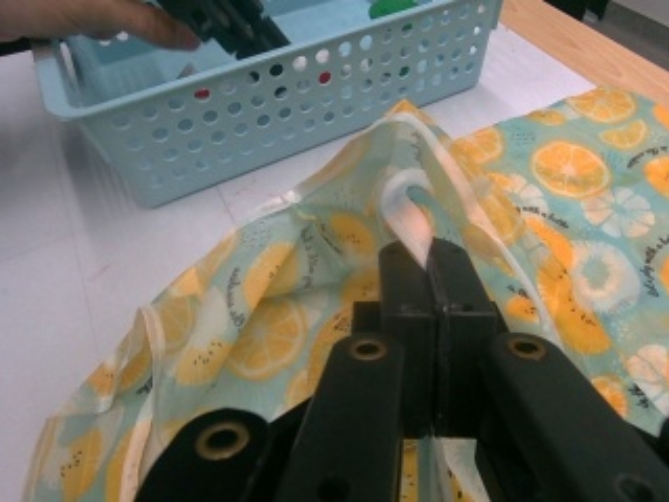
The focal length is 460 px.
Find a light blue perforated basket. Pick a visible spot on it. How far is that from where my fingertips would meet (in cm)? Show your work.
Where the fingertips would meet: pixel (413, 276), depth ≈ 11.2 cm
Light blue perforated basket: pixel (189, 118), depth ≈ 25.4 cm
Ahead = object depth − fingertip depth = 25.4 − 11.2 = 14.2 cm
Right of the fingertips ≈ -11.4 cm
Down from the fingertips ≈ -8.1 cm
Straight-line distance = √(ahead² + right² + down²) = √(14.2² + (-11.4)² + (-8.1)²) = 19.9 cm
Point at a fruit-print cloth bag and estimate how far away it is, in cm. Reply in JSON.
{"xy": [647, 258], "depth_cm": 25.5}
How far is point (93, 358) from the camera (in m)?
0.233
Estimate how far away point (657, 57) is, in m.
1.502
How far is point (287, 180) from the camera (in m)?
0.305
